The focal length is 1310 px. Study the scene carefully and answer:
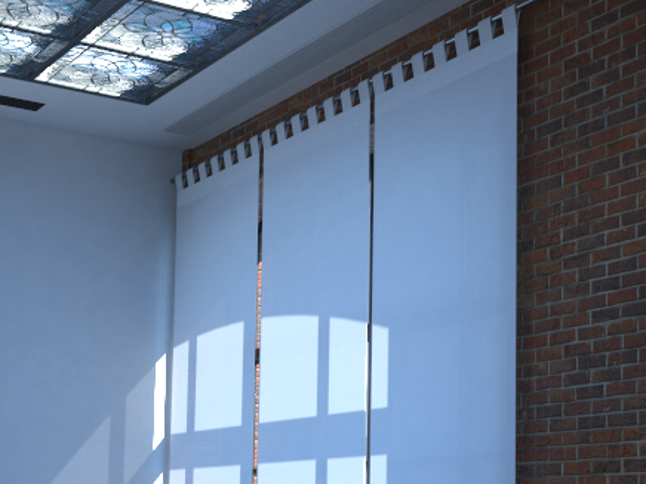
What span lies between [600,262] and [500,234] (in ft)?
2.13

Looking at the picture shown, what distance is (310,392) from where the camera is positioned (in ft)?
24.8

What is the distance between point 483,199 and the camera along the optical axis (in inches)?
252

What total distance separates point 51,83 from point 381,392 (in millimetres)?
3009

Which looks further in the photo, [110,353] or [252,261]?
[110,353]

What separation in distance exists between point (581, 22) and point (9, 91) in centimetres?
395

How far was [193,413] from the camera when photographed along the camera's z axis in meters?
8.86

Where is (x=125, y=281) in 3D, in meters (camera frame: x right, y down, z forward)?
(-1.38, 0.29, 9.28)

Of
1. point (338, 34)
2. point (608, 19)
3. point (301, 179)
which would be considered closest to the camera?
point (608, 19)

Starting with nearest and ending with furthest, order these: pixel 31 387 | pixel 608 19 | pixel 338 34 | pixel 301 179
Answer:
pixel 608 19
pixel 338 34
pixel 301 179
pixel 31 387

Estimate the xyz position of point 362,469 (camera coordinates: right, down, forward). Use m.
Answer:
(0.21, 1.23, 7.00)

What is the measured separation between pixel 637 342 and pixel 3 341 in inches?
187

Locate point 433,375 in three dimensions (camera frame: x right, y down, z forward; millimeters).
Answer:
(554, 668, 6556)

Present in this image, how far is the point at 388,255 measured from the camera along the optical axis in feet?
23.1

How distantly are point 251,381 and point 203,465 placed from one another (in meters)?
0.81

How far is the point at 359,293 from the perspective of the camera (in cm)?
725

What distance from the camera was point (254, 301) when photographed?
27.2 feet

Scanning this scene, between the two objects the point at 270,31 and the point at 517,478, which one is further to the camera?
the point at 270,31

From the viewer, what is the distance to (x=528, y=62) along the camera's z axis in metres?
6.38

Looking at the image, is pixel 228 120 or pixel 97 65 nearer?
pixel 97 65

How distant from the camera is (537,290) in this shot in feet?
19.9

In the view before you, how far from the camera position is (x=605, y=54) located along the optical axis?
233 inches

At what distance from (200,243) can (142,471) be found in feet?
5.37
